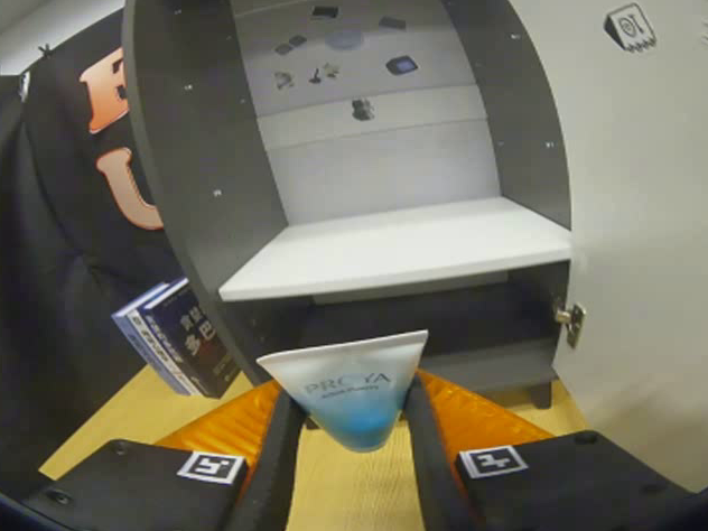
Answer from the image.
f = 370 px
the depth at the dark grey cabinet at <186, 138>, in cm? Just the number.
35.9
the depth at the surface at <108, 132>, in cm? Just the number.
78.1
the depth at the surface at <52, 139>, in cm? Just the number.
78.7
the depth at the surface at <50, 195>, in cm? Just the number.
83.1
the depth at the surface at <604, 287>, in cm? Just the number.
27.0
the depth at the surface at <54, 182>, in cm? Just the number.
82.2
